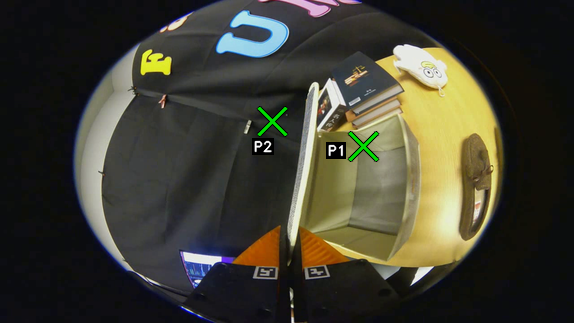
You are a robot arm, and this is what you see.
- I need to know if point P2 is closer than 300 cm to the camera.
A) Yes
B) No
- A)
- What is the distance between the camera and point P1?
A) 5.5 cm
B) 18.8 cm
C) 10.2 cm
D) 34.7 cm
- D)
